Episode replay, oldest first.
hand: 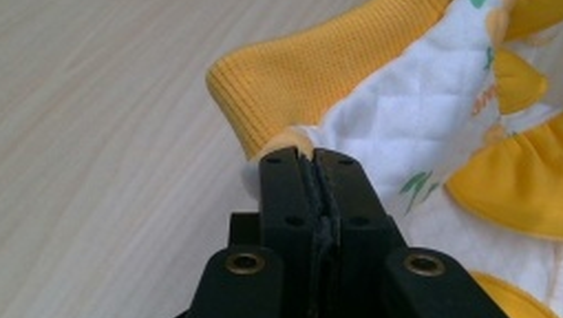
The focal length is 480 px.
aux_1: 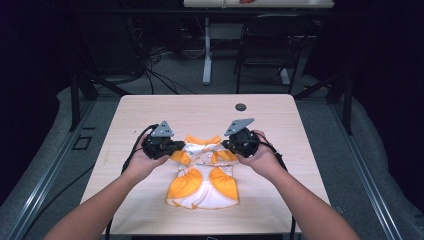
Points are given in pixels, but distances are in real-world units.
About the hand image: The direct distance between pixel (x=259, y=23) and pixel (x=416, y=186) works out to 21.6 cm.
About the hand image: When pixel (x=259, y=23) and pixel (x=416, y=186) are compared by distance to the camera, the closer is pixel (x=416, y=186).
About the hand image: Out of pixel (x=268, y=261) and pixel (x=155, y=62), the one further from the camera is pixel (x=155, y=62).
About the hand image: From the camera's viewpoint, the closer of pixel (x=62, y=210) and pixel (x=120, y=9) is pixel (x=62, y=210).
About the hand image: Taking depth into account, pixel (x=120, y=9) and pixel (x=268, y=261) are 29.7 cm apart.
